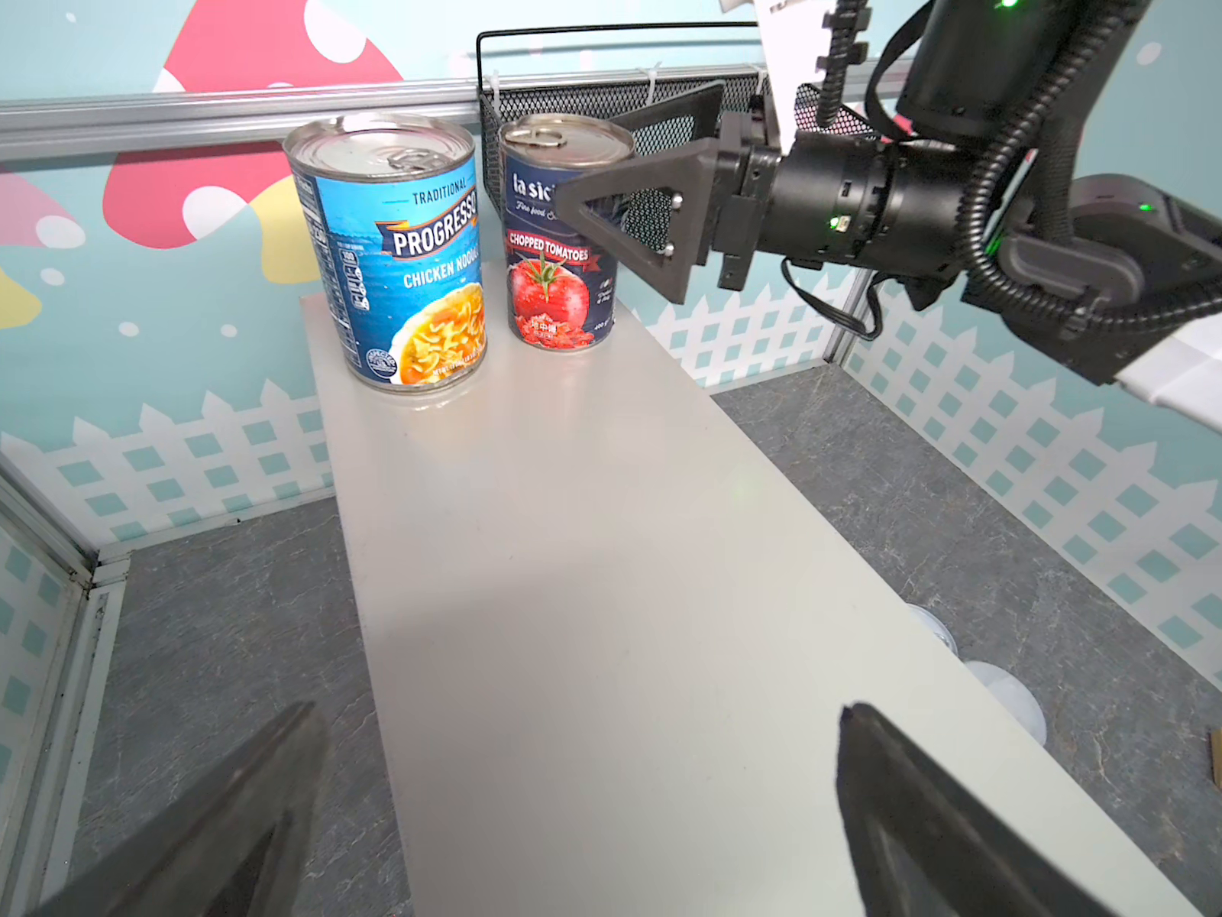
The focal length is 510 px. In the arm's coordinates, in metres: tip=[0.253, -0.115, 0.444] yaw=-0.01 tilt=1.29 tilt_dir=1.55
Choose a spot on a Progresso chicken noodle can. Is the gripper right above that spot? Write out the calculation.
Progresso chicken noodle can: pixel (405, 254)
Going straight down, the gripper lands at: (560, 853)
Offset right in the picture ~ -0.075 m
Offset up in the picture ~ 0.195 m
Picture right, in the arm's axes = (cos(yaw), sin(yaw)) = (cos(-0.01), sin(-0.01)) = (1.000, -0.010)
Picture up, in the arm's axes = (-sin(yaw), cos(yaw)) = (0.010, 1.000)
Move = offset right * picture right + offset up * picture up = -0.075 * (1.000, -0.010) + 0.195 * (0.010, 1.000) = (-0.073, 0.196) m
Goal = tip + move = (0.253, -0.115) + (-0.073, 0.196) = (0.180, 0.081) m
Distance to move = sqrt((-0.073)**2 + 0.196**2) = 0.209 m
Lined up (within 0.02 m)? 0.209 >= 0.02, so no
